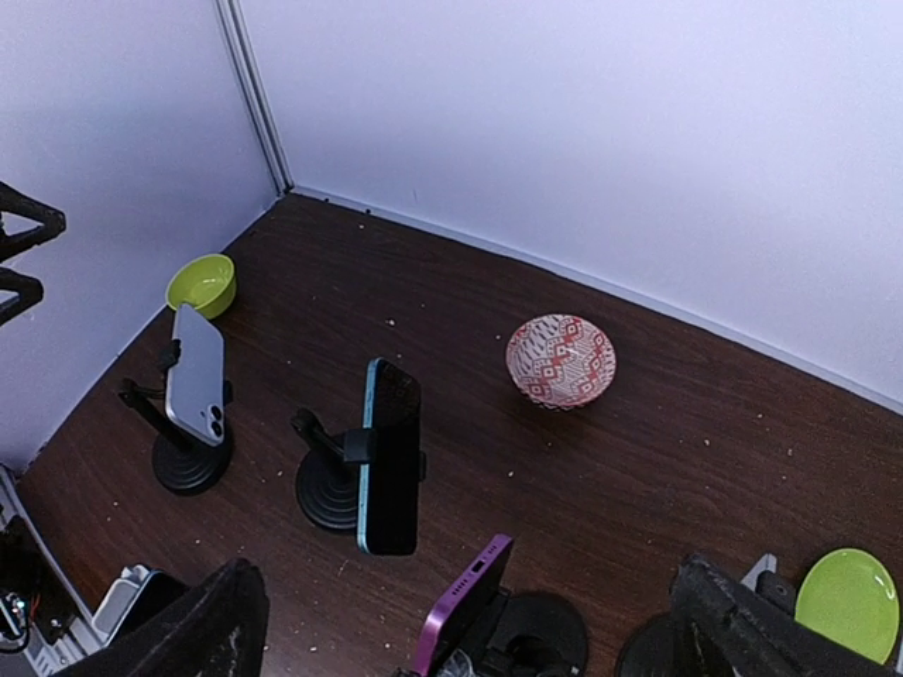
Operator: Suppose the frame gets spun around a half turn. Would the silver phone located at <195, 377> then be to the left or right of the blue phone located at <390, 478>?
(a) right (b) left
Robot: a
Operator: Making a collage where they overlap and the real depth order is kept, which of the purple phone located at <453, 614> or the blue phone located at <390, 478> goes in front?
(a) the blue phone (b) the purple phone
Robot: b
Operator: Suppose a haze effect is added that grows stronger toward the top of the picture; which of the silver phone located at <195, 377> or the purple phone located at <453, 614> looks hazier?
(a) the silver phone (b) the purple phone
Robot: a
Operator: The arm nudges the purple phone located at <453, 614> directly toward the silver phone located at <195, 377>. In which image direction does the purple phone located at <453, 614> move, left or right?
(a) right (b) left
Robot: b
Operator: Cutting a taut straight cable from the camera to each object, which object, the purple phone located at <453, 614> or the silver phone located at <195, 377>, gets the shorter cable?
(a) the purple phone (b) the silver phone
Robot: a
